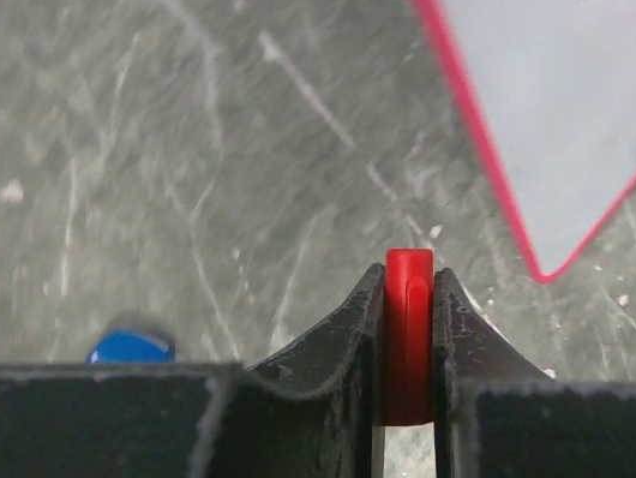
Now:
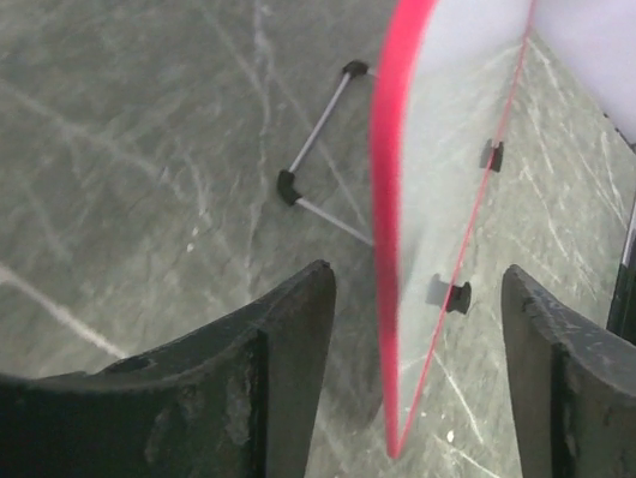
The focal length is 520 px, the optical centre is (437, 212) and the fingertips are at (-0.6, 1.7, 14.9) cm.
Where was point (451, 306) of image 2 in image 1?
out of view
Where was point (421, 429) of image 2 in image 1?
[591, 280]
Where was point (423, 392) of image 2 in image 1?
[600, 245]
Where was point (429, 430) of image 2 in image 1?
[599, 285]
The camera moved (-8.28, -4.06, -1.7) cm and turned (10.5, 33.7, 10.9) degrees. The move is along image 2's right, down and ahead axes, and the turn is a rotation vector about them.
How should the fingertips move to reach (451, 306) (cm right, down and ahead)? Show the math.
In image 1: out of view, so can't triangulate
Depth by eye ~ 40.6 cm
Right of the camera = (x - centre x) * depth / focal length = (451 - 437) * 40.6 / 520 = 1.1 cm
Down from the camera = (y - centre y) * depth / focal length = (306 - 212) * 40.6 / 520 = 7.3 cm
Offset = (right, down, depth) - fingertips = (1.1, 7.3, 40.6) - (-0.6, 1.7, 14.9) = (1.7, 5.6, 25.7) cm
Between the fingers? no
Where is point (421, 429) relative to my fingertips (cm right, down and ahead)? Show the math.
In image 1: (591, 280)
Lens distortion: small
With the camera's turn undone = (591, 280) rotated by (-10.5, -33.7, -10.9) degrees = (297, 381)
Disparity in x = 297 - 421 = -124 px
Pixels from centre = 297 - 437 = -140 px
Depth = (focal length * move right - pixels from centre * move ahead) / disparity = (520 * (-8.28) - (-140) * (-1.7)) / (-124) = (-4305.6 - 238) / (-124) = -4543.6 / (-124) = 36.6 cm
Right of the camera = (x - centre x) * depth / focal length = (421 - 437) * 36.6 / 520 = -1.1 cm
Down from the camera = (y - centre y) * depth / focal length = (429 - 212) * 36.6 / 520 = 15.3 cm
Offset = (right, down, depth) - fingertips = (-1.1, 15.3, 36.6) - (-0.6, 1.7, 14.9) = (-0.5, 13.6, 21.7) cm
Between the fingers? no
